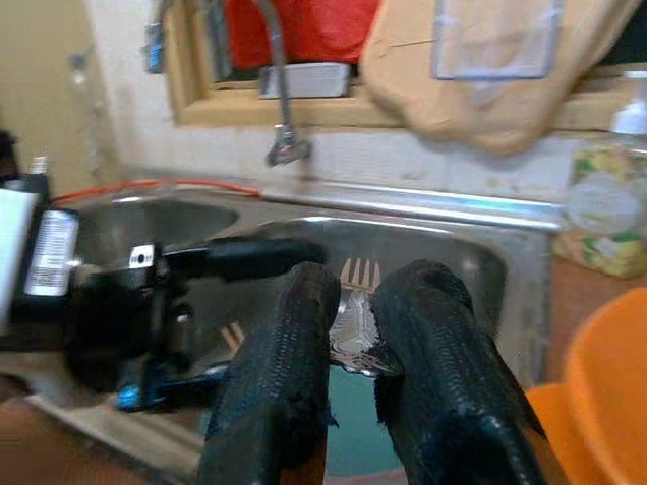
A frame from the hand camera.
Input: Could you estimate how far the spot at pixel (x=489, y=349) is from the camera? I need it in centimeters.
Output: 6.7
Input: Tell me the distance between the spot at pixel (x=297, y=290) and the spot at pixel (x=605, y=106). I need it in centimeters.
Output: 52.5
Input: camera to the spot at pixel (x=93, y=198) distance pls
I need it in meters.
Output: 0.778
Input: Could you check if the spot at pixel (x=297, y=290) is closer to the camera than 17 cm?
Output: yes
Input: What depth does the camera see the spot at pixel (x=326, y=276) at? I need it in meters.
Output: 0.097
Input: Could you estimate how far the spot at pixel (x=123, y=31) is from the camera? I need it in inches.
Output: 31.6
